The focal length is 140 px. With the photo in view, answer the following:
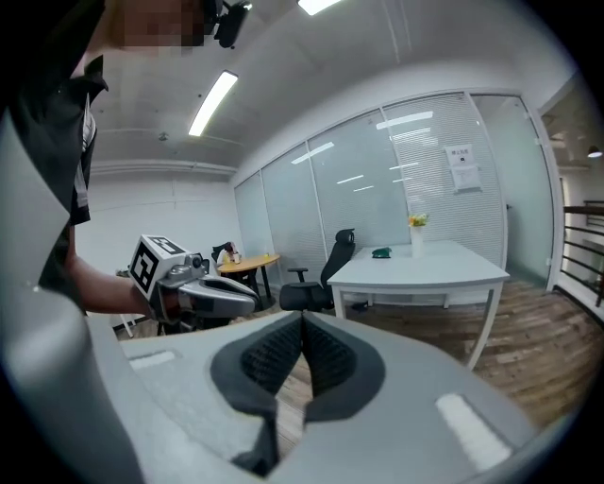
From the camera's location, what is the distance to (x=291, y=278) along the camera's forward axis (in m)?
2.548

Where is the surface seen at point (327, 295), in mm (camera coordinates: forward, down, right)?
(1377, 542, 236)

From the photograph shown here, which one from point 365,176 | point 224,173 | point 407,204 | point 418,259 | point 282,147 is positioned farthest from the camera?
point 224,173

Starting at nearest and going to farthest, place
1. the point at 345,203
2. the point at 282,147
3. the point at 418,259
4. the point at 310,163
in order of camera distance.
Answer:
the point at 418,259, the point at 345,203, the point at 310,163, the point at 282,147

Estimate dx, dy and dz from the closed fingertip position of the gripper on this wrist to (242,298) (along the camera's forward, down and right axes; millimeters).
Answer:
(59, 19, -71)

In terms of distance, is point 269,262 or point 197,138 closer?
point 269,262

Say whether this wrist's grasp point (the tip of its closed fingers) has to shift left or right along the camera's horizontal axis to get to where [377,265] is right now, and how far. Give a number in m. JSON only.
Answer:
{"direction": "right", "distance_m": 0.551}

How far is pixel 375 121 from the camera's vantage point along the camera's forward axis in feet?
4.381

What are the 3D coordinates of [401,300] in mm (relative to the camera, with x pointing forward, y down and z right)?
(1498, 727, 1221)

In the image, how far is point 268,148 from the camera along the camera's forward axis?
238.5 cm

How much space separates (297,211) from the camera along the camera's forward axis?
87.38 inches

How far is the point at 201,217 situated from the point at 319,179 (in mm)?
2654

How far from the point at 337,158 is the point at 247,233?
2426mm

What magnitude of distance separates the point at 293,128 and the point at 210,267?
3187mm

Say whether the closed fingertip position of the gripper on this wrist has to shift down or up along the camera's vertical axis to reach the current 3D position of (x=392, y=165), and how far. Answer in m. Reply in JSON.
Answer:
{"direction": "up", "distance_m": 0.920}

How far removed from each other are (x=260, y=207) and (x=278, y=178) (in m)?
0.714

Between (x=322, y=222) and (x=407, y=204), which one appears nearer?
(x=407, y=204)

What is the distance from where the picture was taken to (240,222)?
10.729 feet

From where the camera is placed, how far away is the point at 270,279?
290.5 centimetres

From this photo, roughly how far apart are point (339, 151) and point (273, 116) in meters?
1.717

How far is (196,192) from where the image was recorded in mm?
2689

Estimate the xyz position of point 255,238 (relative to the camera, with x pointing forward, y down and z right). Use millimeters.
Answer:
(2994, -68, -1052)

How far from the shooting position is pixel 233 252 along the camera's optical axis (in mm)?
2155

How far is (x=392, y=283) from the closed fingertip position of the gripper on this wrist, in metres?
0.743

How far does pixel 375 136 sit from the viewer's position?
4.547ft

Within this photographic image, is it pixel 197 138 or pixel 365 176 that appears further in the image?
pixel 197 138

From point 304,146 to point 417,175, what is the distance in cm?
162.2
